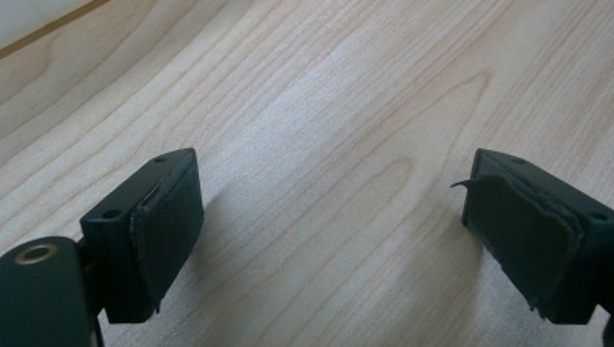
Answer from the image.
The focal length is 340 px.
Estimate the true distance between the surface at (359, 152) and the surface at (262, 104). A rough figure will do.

4 centimeters.

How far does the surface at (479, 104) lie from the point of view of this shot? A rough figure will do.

12 centimeters.

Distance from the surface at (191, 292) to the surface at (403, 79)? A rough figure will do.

10 centimeters.

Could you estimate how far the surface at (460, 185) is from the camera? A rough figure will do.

11 centimeters.

